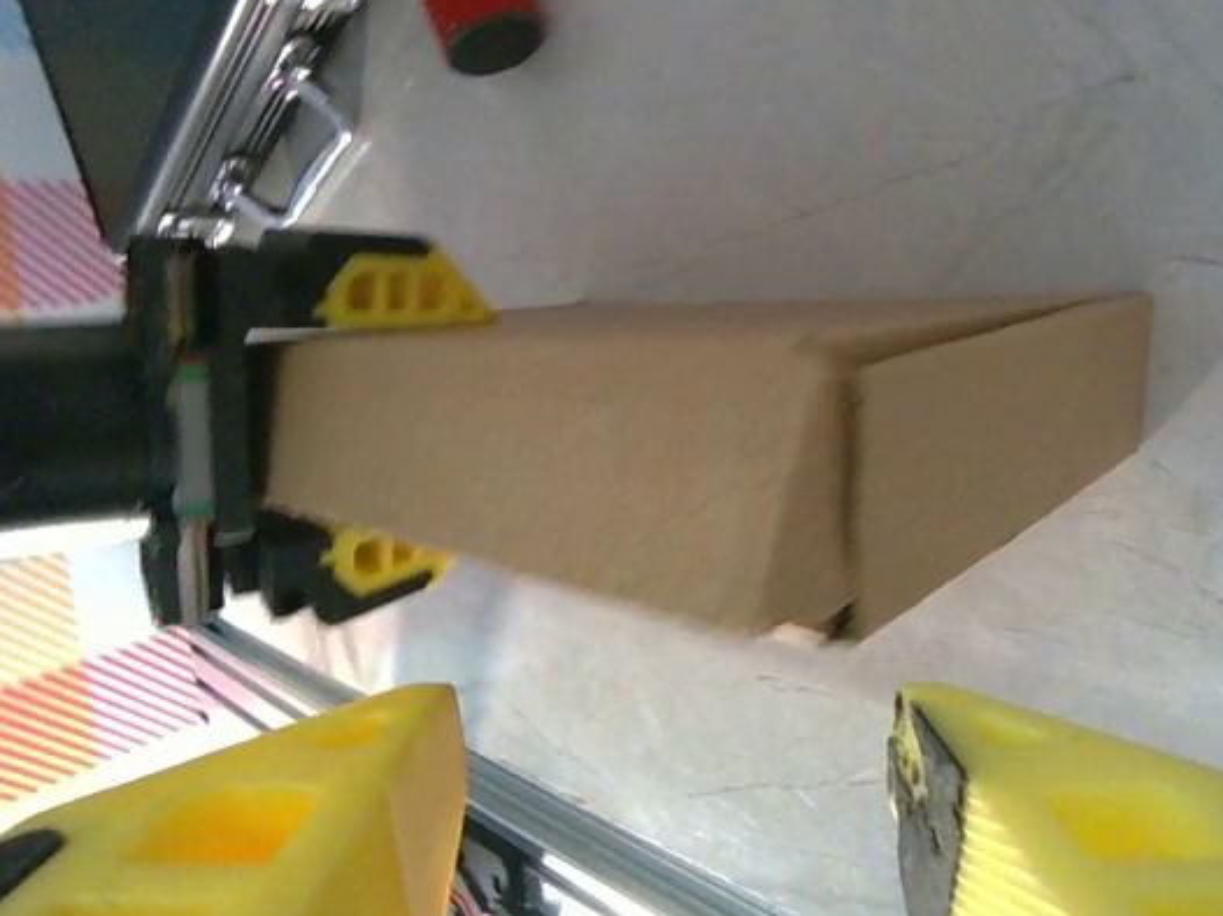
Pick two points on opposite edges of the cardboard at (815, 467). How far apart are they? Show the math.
Real span ≈ 19.9 cm
Endpoints: (270, 477), (1114, 463)
Apparent span = √((1114 − 270)² + (477 − 463)²) = 844 px
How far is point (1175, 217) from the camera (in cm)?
21.5
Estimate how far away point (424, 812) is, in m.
0.081
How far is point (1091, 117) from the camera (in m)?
0.224
